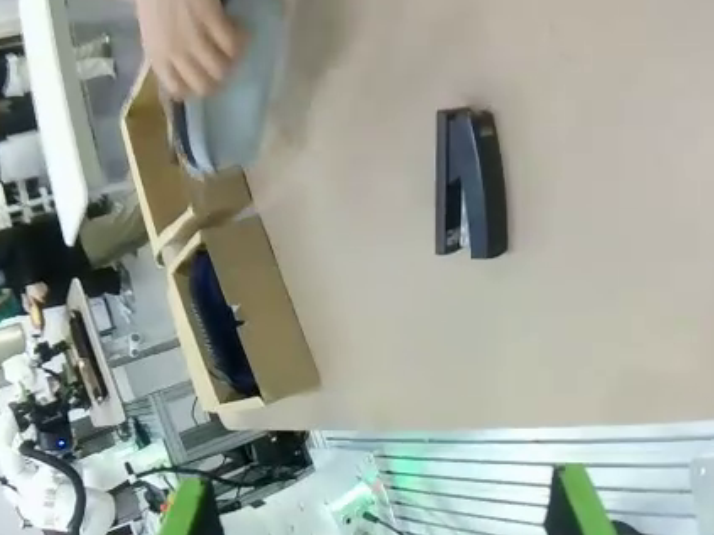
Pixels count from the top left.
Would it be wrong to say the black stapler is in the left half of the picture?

yes

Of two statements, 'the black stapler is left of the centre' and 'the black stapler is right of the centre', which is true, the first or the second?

the second

